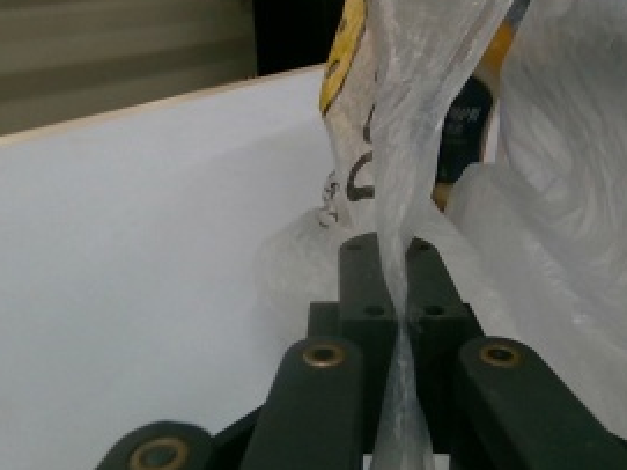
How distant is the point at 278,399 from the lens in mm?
64

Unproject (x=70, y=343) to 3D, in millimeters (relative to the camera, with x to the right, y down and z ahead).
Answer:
(-128, 58, 269)

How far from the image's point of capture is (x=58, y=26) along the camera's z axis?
155.3 centimetres

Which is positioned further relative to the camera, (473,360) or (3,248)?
(3,248)

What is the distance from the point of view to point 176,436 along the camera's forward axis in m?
0.06

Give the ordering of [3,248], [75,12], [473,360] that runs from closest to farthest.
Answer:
[473,360] < [3,248] < [75,12]

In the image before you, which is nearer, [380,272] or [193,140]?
[380,272]

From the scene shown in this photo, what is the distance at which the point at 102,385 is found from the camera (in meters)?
0.25

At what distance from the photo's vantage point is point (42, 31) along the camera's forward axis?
4.997ft

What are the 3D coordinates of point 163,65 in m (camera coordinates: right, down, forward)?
(-0.557, -0.629, 1.903)

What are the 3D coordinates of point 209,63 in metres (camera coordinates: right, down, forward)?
(-0.420, -0.695, 2.069)

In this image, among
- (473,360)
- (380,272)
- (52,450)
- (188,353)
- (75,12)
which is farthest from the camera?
(75,12)

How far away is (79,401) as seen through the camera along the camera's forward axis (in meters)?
0.24

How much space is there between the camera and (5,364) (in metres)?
0.26

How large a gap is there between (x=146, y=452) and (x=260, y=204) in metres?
0.34

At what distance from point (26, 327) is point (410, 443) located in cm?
26.2

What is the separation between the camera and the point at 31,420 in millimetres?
232

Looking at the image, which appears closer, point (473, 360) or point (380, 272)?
point (473, 360)

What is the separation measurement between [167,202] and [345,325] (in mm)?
327

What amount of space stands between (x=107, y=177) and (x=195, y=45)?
1745 millimetres

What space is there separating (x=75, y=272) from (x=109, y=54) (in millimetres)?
1624

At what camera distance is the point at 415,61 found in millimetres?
127

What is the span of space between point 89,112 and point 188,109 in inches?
54.69
